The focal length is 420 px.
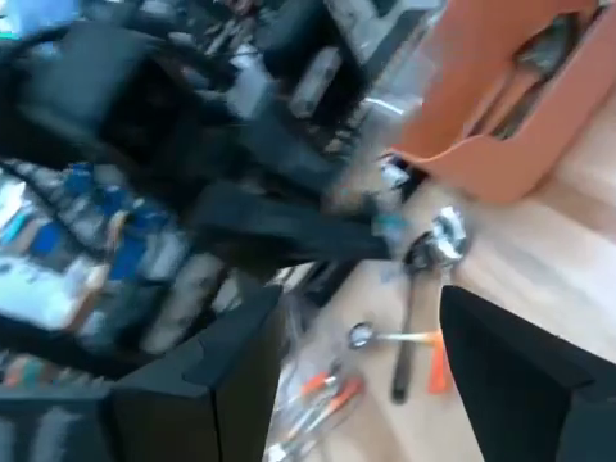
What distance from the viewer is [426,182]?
1.837ft

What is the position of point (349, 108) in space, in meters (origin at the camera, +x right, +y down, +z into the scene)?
(0.024, -0.069, 0.235)

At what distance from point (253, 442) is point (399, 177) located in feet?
1.733

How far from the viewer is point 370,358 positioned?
489 mm

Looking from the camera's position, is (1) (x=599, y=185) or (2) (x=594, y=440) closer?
(2) (x=594, y=440)

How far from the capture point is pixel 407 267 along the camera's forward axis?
0.504m

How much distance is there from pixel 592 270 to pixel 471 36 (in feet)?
1.045

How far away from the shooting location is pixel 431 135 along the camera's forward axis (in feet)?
1.744

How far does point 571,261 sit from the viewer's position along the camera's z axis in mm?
344

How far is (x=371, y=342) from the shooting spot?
1.639 feet

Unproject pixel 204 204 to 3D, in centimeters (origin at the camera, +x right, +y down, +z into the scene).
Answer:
(-4.2, -1.1, 17.3)

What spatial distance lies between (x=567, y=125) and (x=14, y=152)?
0.427m

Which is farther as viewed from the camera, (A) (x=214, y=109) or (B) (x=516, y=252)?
(B) (x=516, y=252)

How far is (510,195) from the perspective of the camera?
1.338ft

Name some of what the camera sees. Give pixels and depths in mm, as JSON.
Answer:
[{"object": "spoon", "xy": [435, 244], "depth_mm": 483}]

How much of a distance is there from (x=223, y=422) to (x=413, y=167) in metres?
0.537

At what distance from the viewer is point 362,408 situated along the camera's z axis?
18.15 inches

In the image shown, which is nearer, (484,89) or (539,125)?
(539,125)
